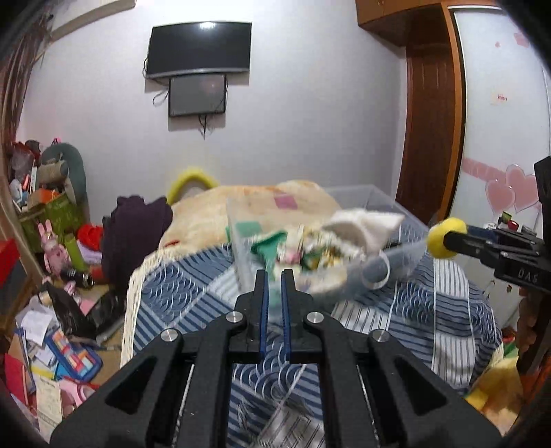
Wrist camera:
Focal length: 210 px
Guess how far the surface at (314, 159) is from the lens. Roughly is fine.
175 cm
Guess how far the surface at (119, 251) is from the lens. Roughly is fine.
55 cm
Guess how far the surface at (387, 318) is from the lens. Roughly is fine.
22 cm
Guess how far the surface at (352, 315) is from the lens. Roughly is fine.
22 cm
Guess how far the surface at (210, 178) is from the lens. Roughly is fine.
152 cm
